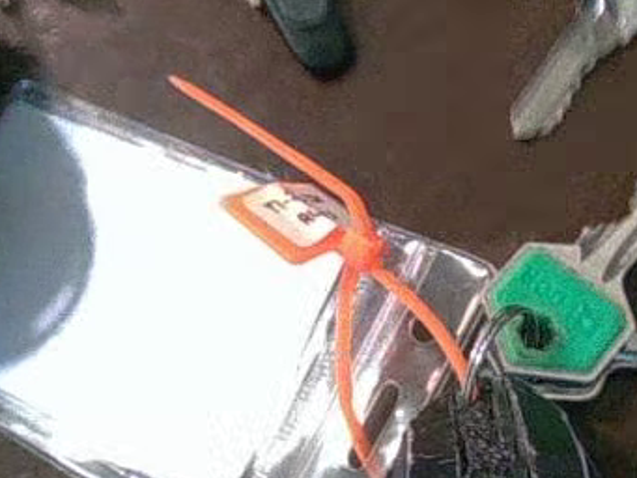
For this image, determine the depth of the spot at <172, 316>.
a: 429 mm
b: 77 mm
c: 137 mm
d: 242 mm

c

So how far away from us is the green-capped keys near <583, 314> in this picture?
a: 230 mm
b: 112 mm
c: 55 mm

b

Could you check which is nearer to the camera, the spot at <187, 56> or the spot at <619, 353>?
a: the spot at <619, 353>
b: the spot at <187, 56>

a

